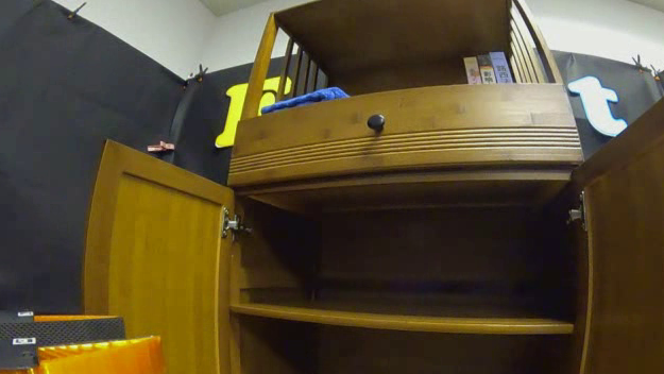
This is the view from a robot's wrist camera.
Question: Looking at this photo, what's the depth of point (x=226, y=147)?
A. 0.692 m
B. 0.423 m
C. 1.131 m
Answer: C

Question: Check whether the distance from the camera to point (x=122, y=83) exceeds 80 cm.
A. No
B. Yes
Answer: B

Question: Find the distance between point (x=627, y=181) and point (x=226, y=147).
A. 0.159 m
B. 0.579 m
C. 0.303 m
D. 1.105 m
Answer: D

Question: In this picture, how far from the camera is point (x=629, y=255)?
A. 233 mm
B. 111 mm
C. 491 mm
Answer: A

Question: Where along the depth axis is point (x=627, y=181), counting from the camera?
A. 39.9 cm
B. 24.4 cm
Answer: B

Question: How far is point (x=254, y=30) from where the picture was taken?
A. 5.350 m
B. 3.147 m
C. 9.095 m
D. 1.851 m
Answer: D

